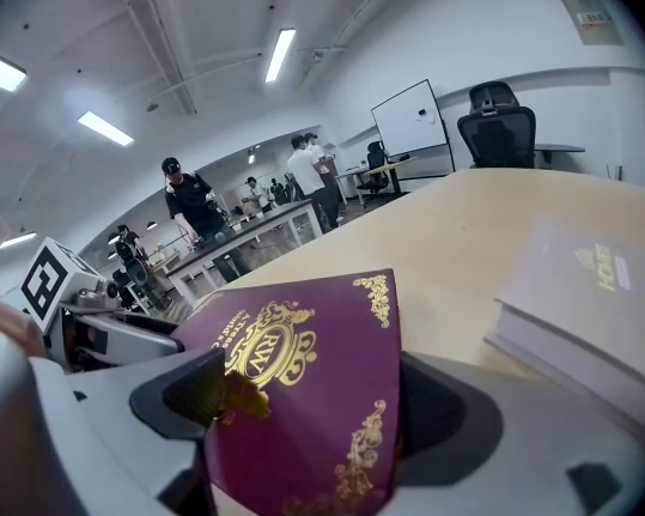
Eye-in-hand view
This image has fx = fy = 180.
Okay, the point at [373, 133] versus the point at [414, 229]: which one's closer to the camera? point at [414, 229]
Quick one: depth of the point at [156, 140], in metres? Digits only. 2.51
What's the depth to the point at [407, 117], in metres? Digits only. 2.17
Identify the one closer to the camera: the point at [174, 202] or the point at [455, 301]. point at [455, 301]
how far away is the point at [181, 190] from the camera in this shot
Measure in metres. Digits only. 1.32
Estimate how far the point at [455, 301] lies from the point at [373, 133] in the physical scene. Measure in metres. Digits only. 4.01
